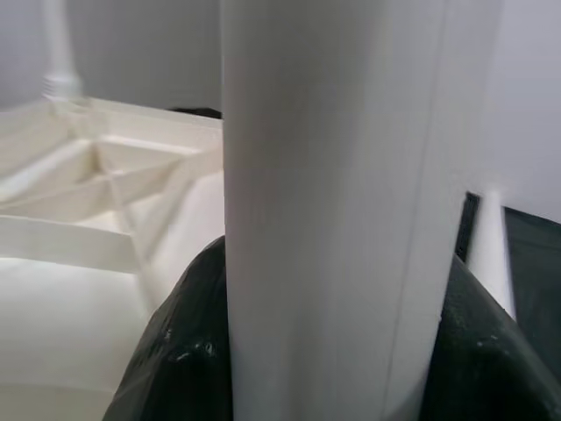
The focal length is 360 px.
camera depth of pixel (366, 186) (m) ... 0.052
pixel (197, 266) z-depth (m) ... 0.069
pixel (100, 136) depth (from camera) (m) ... 0.402
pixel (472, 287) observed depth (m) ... 0.062
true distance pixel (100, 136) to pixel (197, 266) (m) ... 0.393
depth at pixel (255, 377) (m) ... 0.060
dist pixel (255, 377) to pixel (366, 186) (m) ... 0.037
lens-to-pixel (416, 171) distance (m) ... 0.053
